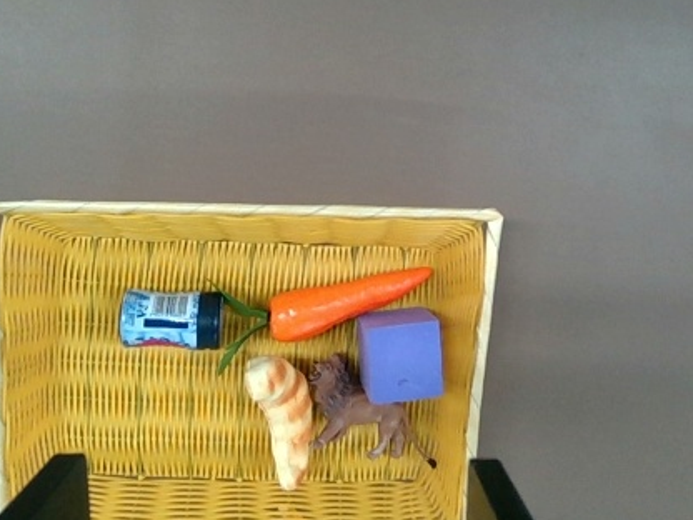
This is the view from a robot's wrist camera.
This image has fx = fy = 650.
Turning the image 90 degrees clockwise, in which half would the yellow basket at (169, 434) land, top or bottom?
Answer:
Top.
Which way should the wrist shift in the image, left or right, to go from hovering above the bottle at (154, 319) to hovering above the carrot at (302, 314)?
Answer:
Right.
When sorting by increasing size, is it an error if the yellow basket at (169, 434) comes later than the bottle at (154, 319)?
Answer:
No.
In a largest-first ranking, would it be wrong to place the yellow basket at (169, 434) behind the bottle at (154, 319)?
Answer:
Yes.
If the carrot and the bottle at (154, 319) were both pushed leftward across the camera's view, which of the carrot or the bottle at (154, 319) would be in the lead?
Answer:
The bottle.
